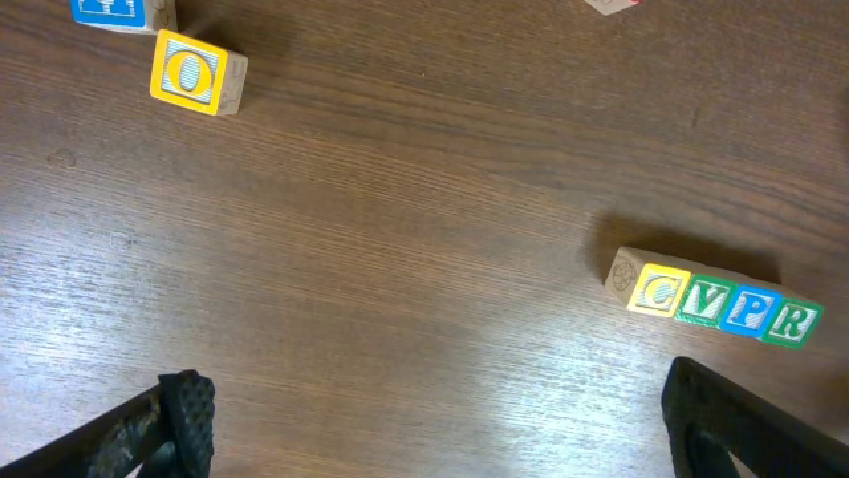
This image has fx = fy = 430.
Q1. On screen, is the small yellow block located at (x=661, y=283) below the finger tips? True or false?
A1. False.

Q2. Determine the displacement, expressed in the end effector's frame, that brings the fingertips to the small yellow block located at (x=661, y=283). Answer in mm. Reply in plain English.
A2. The hand-frame displacement from the fingertips to the small yellow block located at (x=661, y=283) is 135 millimeters to the right, 58 millimeters down and 139 millimeters forward.

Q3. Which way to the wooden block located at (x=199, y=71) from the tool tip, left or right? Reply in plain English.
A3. With the gripper as reference, the wooden block located at (x=199, y=71) sits to the left.

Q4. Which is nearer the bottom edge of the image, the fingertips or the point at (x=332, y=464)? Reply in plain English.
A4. The point at (x=332, y=464) is closer to the bottom edge than the fingertips.

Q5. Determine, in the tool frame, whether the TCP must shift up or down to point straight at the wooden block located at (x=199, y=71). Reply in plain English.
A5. For pointing at the wooden block located at (x=199, y=71), the required vertical shift in the gripper's own frame is up.

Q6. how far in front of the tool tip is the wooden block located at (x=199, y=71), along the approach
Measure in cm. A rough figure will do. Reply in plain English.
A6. Along where the gripper points, the separation between its tips and the wooden block located at (x=199, y=71) is 14 centimeters.

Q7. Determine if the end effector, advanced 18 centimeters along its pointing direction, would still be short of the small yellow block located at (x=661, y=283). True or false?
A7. False.

